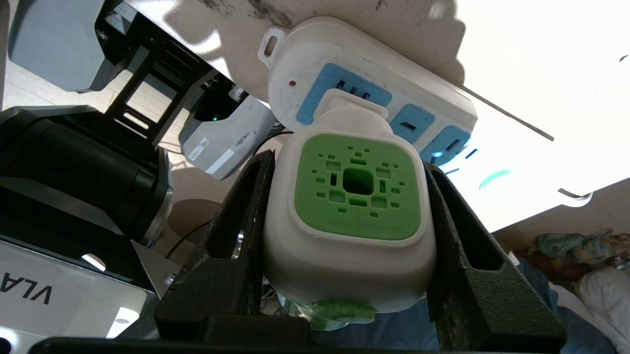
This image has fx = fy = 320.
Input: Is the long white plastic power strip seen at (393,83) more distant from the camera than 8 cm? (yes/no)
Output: Yes
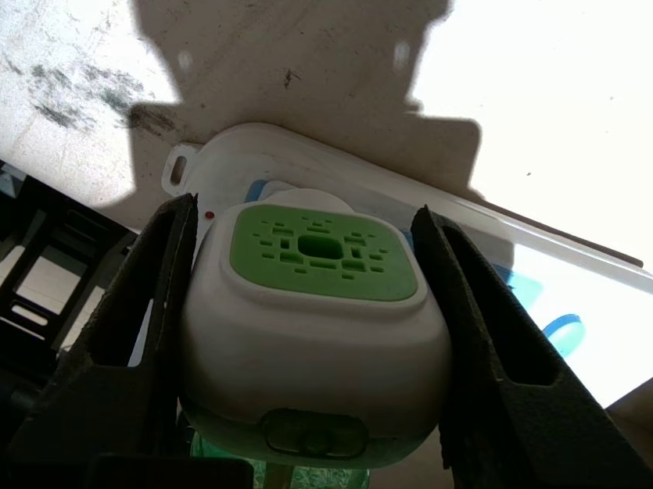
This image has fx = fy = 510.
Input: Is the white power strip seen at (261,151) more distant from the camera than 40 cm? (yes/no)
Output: No
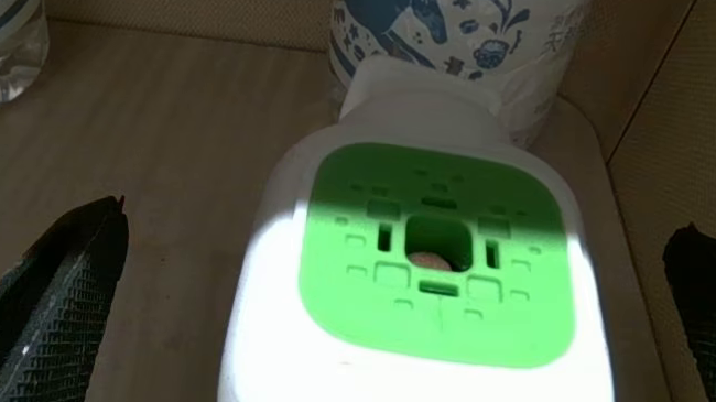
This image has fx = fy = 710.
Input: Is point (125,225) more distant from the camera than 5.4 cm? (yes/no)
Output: Yes
